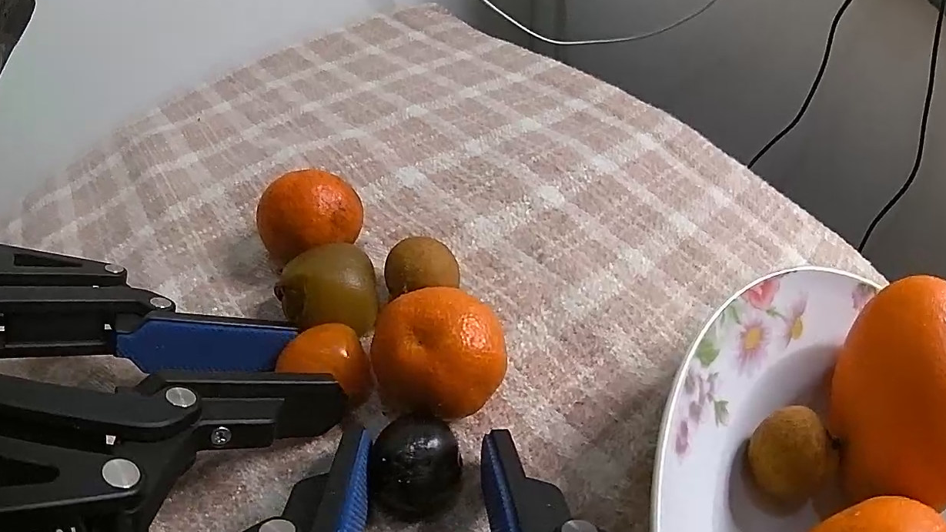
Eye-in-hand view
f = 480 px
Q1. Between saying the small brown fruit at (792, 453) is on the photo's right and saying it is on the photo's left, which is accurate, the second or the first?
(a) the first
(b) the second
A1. a

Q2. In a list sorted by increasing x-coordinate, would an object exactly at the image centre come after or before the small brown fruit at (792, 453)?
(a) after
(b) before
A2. b

